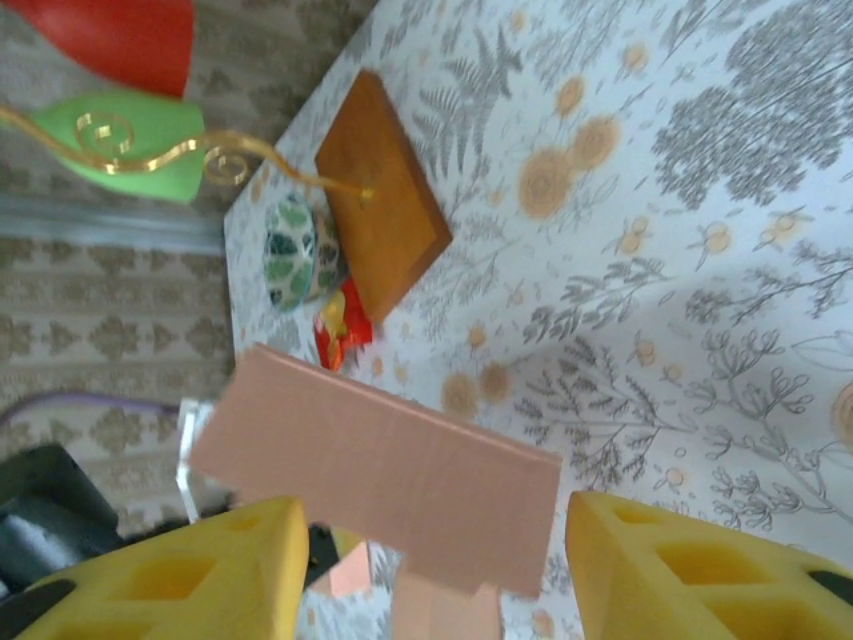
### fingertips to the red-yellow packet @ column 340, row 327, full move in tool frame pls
It's 85 mm left, 147 mm down and 382 mm forward in the gripper's frame.

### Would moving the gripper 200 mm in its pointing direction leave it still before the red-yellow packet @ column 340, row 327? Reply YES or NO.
YES.

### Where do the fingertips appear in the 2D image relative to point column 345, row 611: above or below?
The fingertips appear above point column 345, row 611 in the 2D image.

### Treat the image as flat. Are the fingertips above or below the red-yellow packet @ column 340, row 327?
The fingertips appear below the red-yellow packet @ column 340, row 327 in the image.

